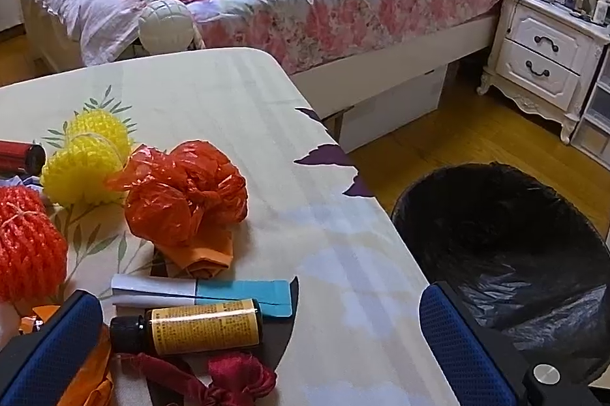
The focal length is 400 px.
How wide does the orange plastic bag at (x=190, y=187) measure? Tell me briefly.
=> The orange plastic bag at (x=190, y=187) is approximately 1.8 inches in width.
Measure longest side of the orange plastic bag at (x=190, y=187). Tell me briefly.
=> A ruler laid along the orange plastic bag at (x=190, y=187) would read about 2.6 inches.
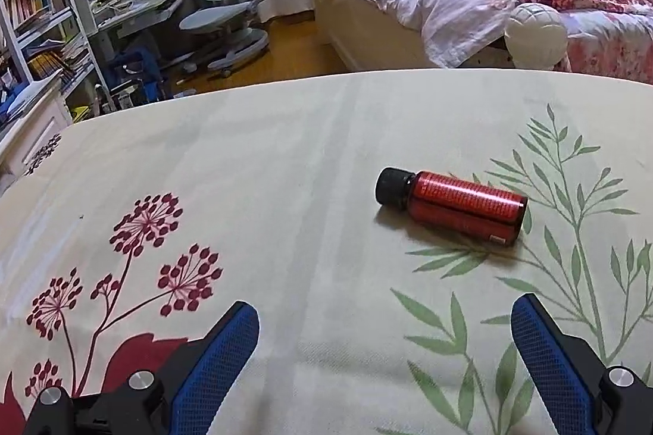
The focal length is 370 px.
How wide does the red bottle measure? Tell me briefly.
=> The red bottle is approximately 0.9 inches in width.
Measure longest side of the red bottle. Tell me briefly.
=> A ruler laid along the red bottle would read about 2.8 inches.
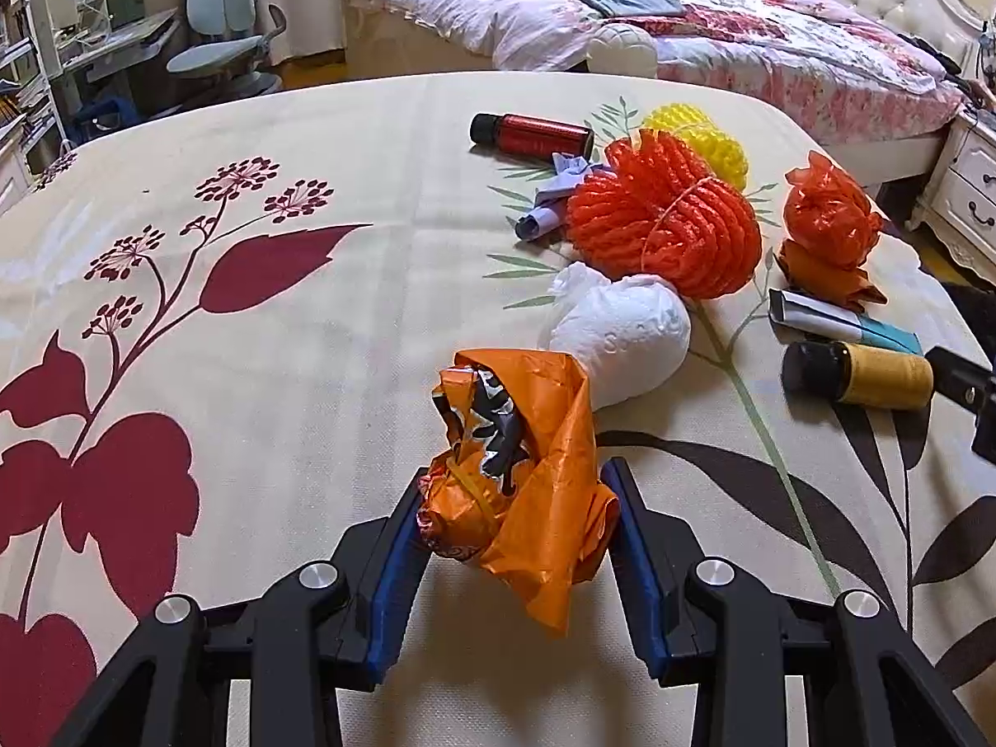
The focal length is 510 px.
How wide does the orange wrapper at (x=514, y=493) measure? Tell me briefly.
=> The orange wrapper at (x=514, y=493) is approximately 1.5 inches in width.
